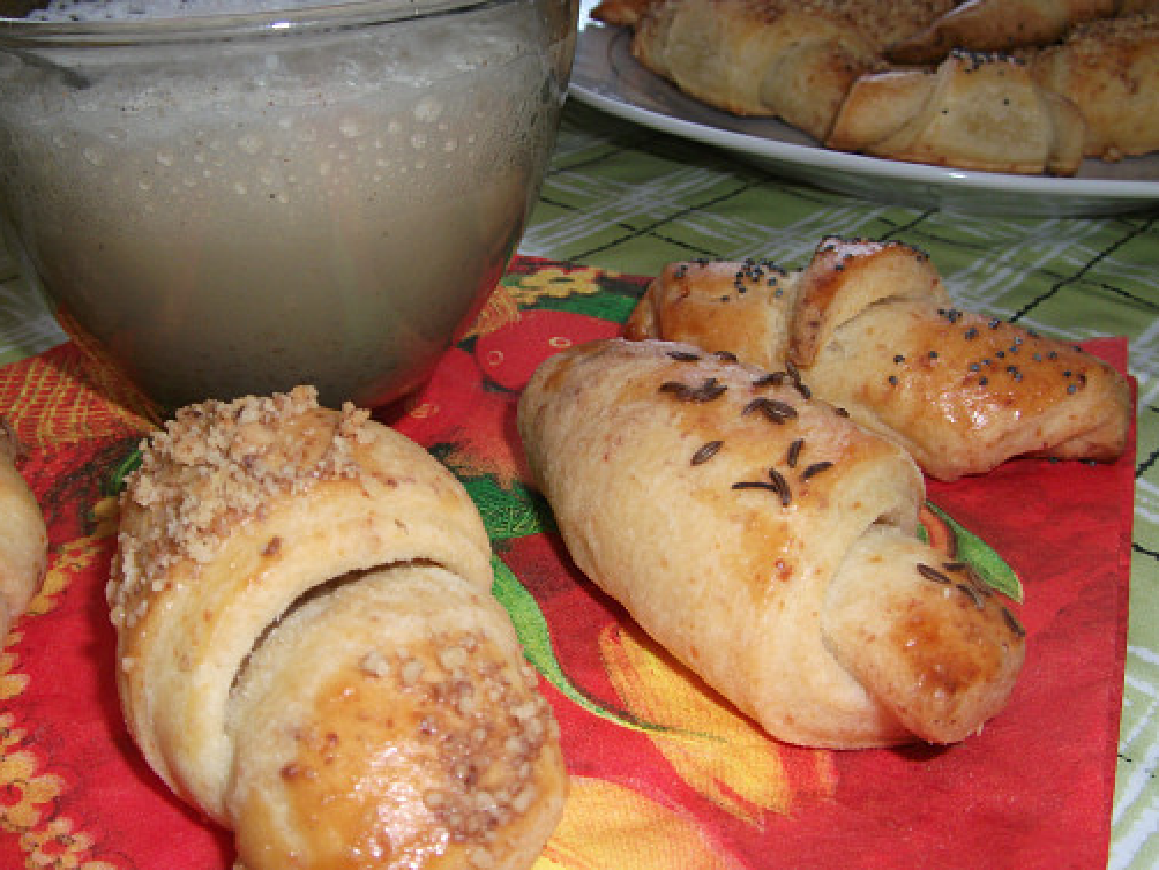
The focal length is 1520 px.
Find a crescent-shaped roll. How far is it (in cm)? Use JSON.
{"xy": [765, 543], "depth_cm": 25.6}
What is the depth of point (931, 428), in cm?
30.8
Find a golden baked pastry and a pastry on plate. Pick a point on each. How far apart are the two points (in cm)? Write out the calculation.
Golden baked pastry: at (896, 354), depth ~ 31.6 cm
Pastry on plate: at (963, 118), depth ~ 43.4 cm
Offset across the image ~ 9.1 cm
Depth offset = 43.4 - 31.6 = 11.8 cm
Total distance = sqrt(offset across the image**2 + depth offset**2) = sqrt(9.1**2 + 11.8**2) = 14.9 cm
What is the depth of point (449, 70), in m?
0.27
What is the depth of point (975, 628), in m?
0.24
